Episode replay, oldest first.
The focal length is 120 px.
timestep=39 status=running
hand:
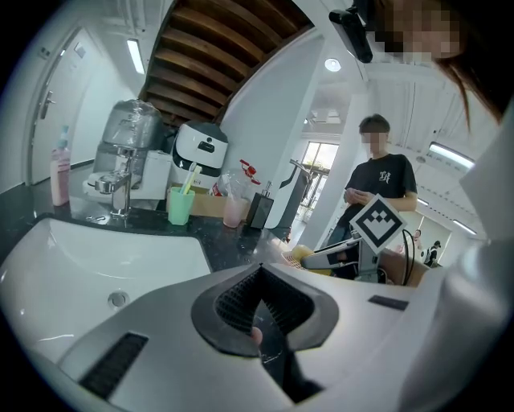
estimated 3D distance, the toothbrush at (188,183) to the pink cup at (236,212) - 17 cm
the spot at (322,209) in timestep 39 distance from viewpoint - 134 cm
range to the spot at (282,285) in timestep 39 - 7 cm
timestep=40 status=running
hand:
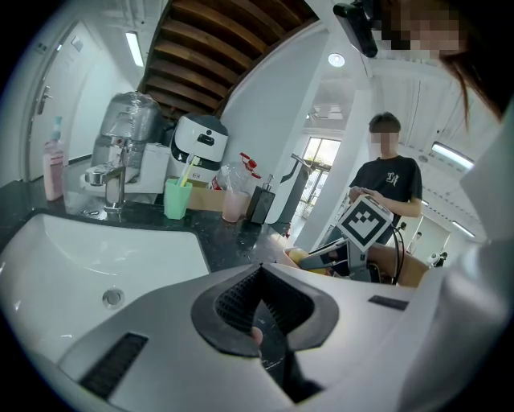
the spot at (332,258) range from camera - 19 cm
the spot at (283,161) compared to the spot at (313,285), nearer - the spot at (313,285)
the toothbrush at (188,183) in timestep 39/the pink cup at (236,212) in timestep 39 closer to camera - the toothbrush
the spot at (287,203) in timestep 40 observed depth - 140 cm
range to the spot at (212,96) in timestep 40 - 144 cm
